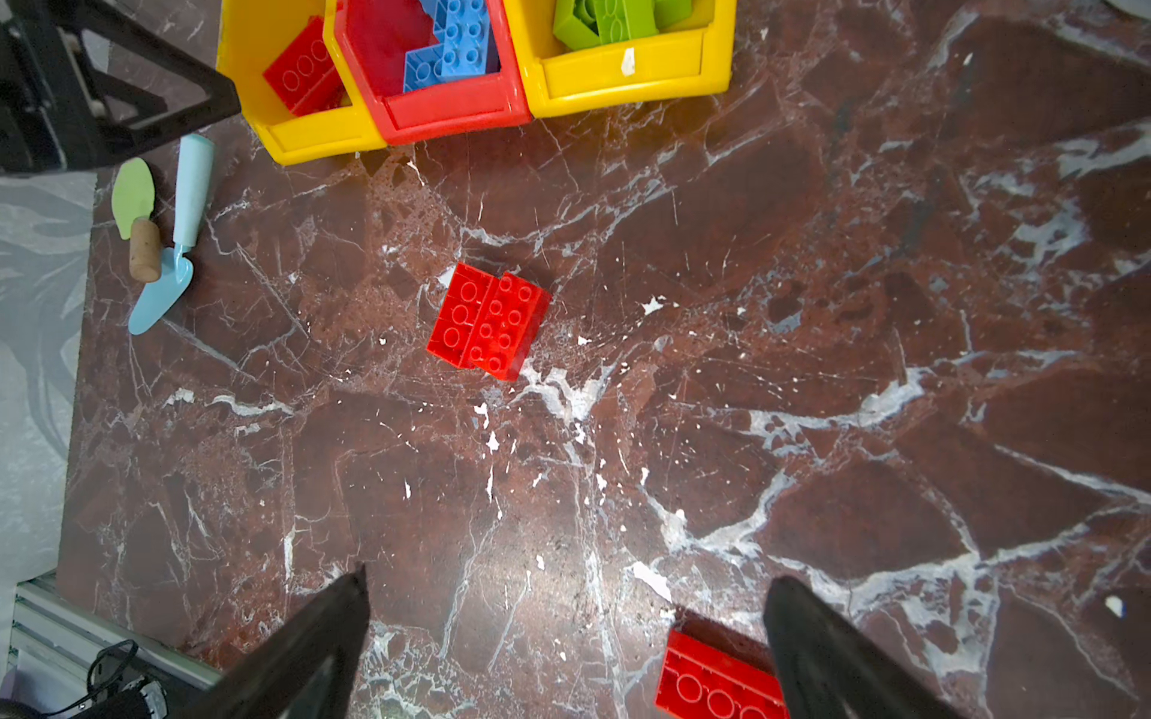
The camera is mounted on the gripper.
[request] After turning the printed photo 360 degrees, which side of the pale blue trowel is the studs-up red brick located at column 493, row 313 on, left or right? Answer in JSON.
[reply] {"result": "right"}
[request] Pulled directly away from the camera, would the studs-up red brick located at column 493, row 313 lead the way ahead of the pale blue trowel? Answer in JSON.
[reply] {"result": "no"}
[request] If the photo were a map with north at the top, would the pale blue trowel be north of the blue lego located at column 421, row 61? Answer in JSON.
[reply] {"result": "no"}
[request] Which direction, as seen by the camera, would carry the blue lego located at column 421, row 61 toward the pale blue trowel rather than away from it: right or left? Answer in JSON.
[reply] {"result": "left"}
